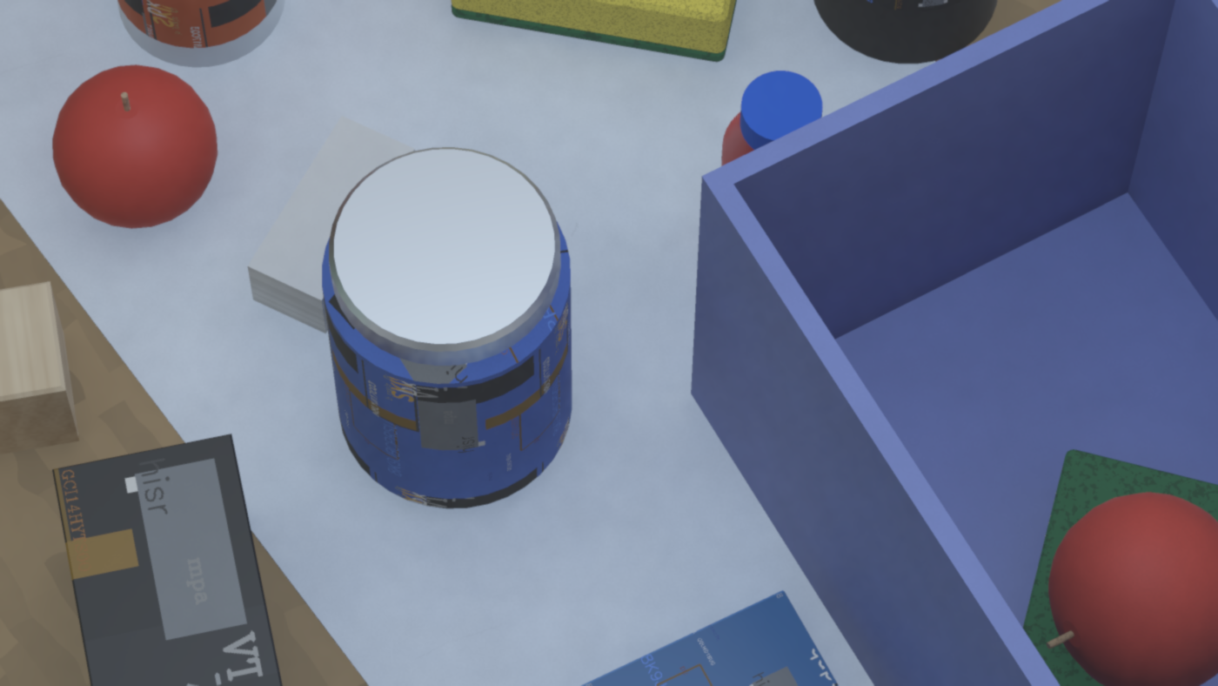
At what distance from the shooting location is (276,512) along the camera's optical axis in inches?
58.53

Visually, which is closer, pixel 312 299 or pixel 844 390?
pixel 844 390

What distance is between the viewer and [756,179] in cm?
136.3

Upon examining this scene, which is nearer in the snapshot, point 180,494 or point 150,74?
point 180,494

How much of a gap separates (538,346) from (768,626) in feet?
0.47

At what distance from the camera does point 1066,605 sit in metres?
1.38

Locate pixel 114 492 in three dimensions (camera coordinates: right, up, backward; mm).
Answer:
(-177, -53, -1414)

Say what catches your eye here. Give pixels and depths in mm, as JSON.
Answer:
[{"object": "jar", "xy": [450, 326], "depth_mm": 1374}]

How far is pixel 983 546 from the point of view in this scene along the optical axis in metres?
1.48

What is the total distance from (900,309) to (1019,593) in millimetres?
125

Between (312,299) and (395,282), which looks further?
(312,299)

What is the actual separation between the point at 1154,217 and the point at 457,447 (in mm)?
297

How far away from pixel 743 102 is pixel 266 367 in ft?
0.71

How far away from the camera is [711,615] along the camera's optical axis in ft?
4.82

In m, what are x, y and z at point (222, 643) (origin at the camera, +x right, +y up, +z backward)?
(-0.136, -0.106, -1.388)

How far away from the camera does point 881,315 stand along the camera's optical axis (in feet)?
4.99

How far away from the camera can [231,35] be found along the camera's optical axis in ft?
5.11

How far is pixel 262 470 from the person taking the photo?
1.49 metres
